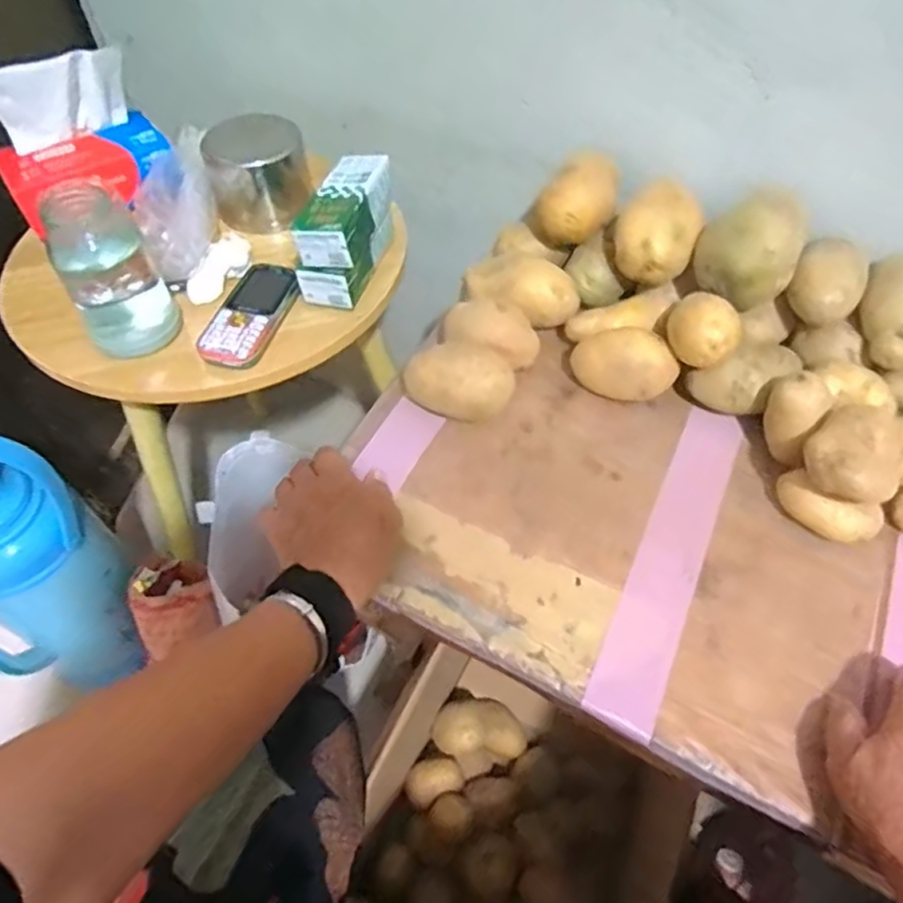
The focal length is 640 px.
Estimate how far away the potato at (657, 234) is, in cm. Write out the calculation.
Opposite edges: (658, 179), (658, 286)
True size ~ 9.5 cm
Size in the image = 286 - 179 = 107 px
Distance from the camera = focal length * true size / size in the image = 640 * 9.5 / 107 = 56.8 cm
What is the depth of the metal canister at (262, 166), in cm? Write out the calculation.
Opposite edges: (256, 112), (256, 234)
True size ~ 12.9 cm
Size in the image = 234 - 112 = 122 px
Distance from the camera = focal length * true size / size in the image = 640 * 12.9 / 122 = 67.7 cm
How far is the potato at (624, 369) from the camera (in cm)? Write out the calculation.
Opposite edges: (569, 364), (680, 365)
True size ~ 9.5 cm
Size in the image = sqrt((680 - 569)**2 + (365 - 364)**2) = 111 px
Distance from the camera = focal length * true size / size in the image = 640 * 9.5 / 111 = 54.8 cm
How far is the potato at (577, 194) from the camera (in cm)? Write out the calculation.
Opposite edges: (611, 159), (543, 243)
True size ~ 10.0 cm
Size in the image = sqrt((611 - 543)**2 + (243 - 159)**2) = 108 px
Distance from the camera = focal length * true size / size in the image = 640 * 10.0 / 108 = 59.3 cm
